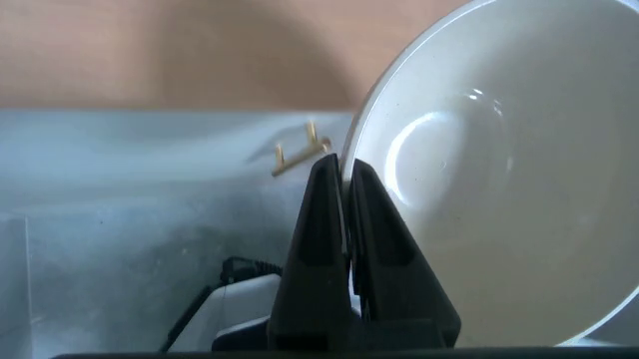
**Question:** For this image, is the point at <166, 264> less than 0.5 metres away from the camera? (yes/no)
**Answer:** no

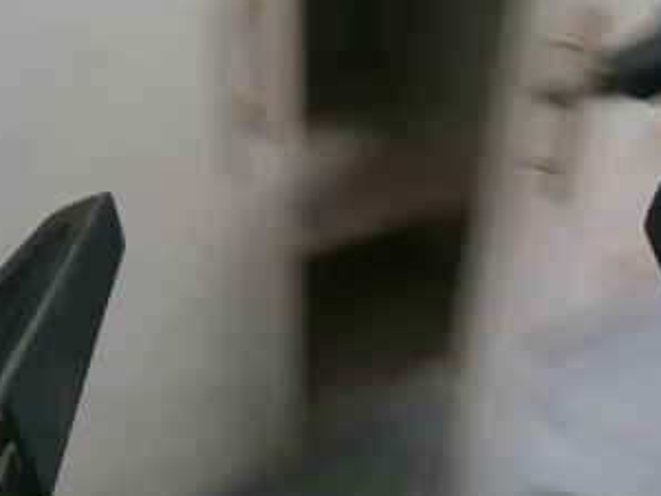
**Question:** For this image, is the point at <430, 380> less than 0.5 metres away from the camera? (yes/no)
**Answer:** no

